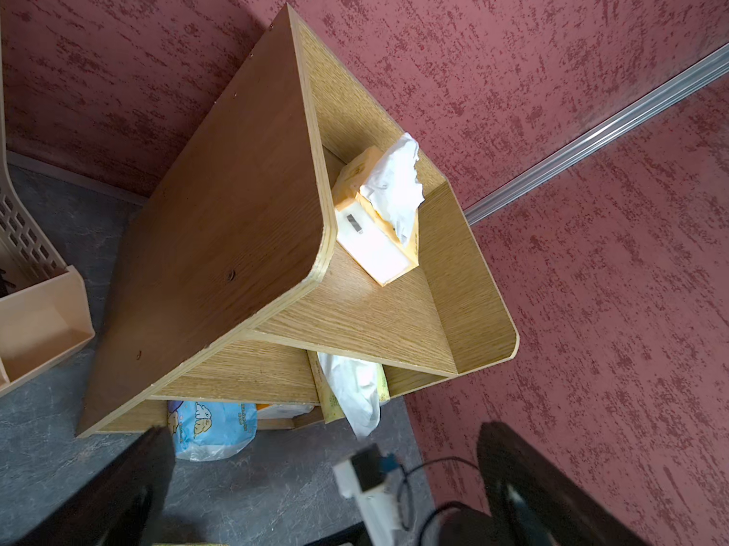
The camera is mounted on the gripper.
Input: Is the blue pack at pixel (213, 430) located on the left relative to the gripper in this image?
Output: yes
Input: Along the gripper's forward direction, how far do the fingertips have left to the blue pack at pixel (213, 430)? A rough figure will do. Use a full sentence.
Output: Ignoring sideways offset, the blue pack at pixel (213, 430) is ahead of the fingertips along the approach axis by 21 cm.
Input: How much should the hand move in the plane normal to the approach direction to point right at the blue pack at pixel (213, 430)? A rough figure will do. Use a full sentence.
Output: The alignment correction needed for the blue pack at pixel (213, 430) in the end effector's frame is 15 cm left and 28 cm down.
